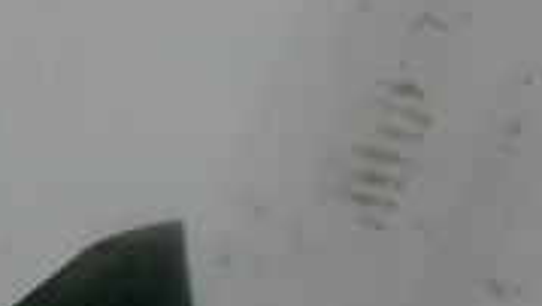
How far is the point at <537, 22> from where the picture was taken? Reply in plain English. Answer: The camera sees the point at <537, 22> at a depth of 11.6 inches.
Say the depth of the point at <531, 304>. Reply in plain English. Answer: The picture puts the point at <531, 304> at a depth of 11.2 inches.
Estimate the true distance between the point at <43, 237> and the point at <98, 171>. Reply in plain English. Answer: Straight-line distance, the point at <43, 237> to the point at <98, 171>: 1.9 inches.
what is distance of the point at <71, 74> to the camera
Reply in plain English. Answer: From the viewpoint of this photo, the point at <71, 74> is 14.9 inches away.
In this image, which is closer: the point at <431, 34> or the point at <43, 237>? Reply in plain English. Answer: Of the point at <43, 237> and the point at <431, 34>, the one nearer the lens is the point at <431, 34>.
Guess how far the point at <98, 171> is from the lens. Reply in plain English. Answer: The camera is separated from the point at <98, 171> by 14.5 inches.
